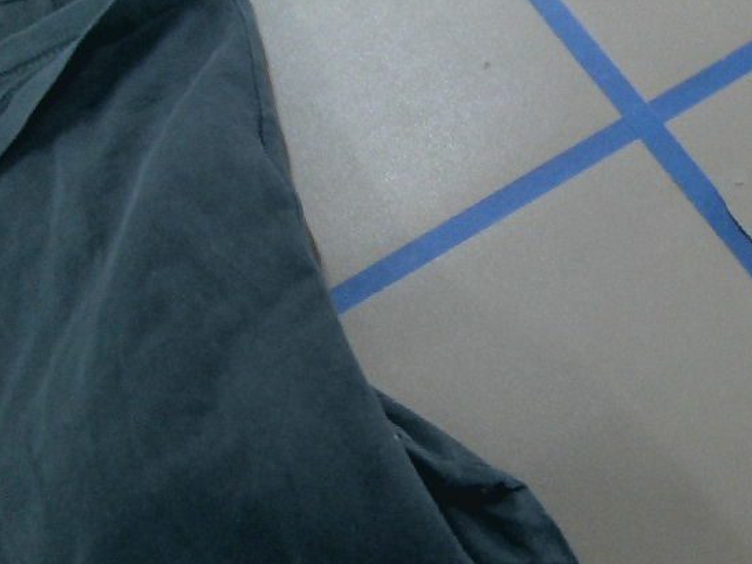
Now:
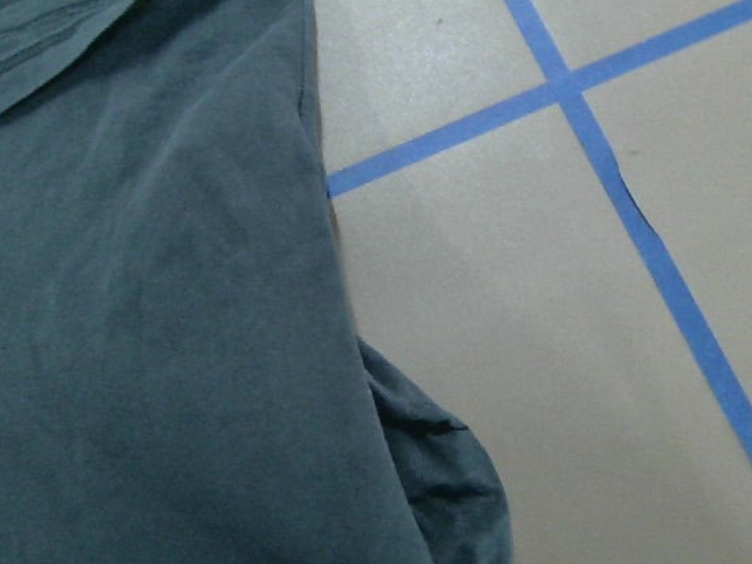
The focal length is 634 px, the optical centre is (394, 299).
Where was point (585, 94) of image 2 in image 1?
[668, 125]
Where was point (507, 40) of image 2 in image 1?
[567, 76]
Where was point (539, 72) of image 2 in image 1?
[611, 107]
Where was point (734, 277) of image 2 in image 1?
out of view
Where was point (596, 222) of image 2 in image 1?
[711, 272]
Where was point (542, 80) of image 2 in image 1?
[616, 116]
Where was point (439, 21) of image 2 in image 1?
[486, 65]
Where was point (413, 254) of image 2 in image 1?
[501, 335]
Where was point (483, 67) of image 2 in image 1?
[545, 110]
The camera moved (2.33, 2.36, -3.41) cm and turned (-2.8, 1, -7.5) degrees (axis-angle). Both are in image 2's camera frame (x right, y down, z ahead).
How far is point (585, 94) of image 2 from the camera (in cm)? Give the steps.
Match in image 1: (668, 125)
Lens distortion: small
Corrected for the turn = (668, 125) rotated by (2.8, -1, 7.5) degrees = (681, 130)
Disparity in x = 681 - 585 = 96 px
Pixels from centre = 681 - 394 = 287 px
Depth = (focal length · move right - pixels from centre · move ahead) / disparity = (634 · 2.33 - 287 · (-3.41)) / 96 = (1477.22 - (-978.67)) / 96 = 2455.89 / 96 = 25.6 cm
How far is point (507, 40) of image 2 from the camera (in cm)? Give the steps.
Match in image 1: (567, 76)
Lens distortion: small
Corrected for the turn = (567, 76) rotated by (2.8, -1, 7.5) degrees = (588, 66)
Disparity in x = 588 - 507 = 81 px
Pixels from centre = 588 - 394 = 194 px
Depth = (focal length · move right - pixels from centre · move ahead) / disparity = (634 · 2.33 - 194 · (-3.41)) / 81 = (1477.22 - (-661.54)) / 81 = 2138.76 / 81 = 26.4 cm
